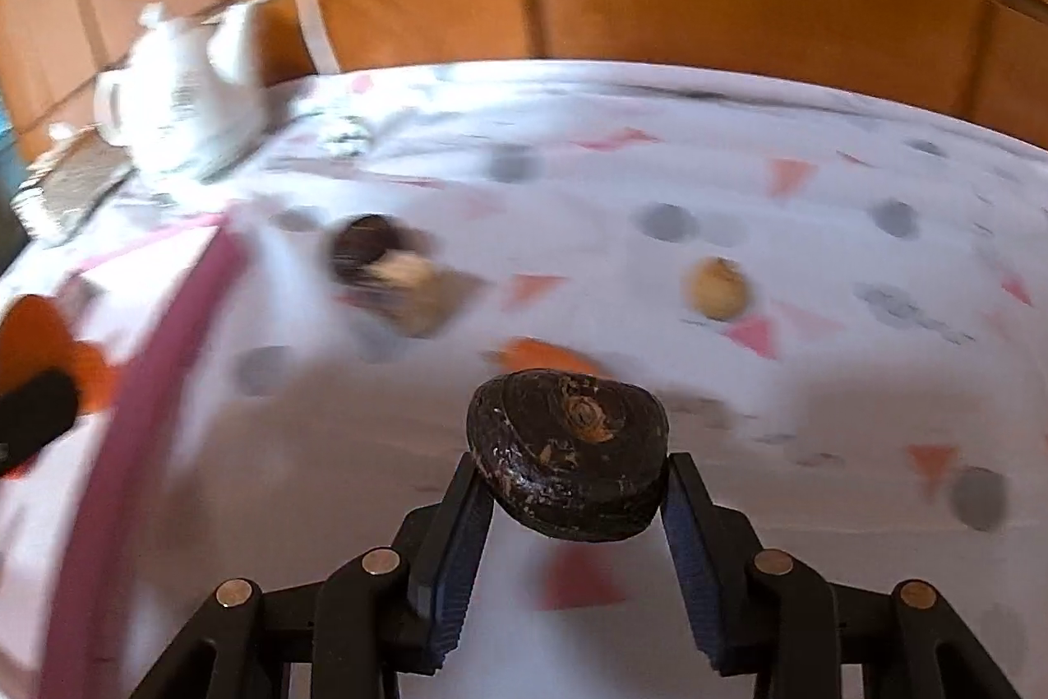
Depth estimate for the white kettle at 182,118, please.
32.1 centimeters.
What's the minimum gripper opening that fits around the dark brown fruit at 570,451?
4.4 centimeters.
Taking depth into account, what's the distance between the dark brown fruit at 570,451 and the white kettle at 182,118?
46.4 centimeters.
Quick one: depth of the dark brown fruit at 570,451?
10.8 centimeters.
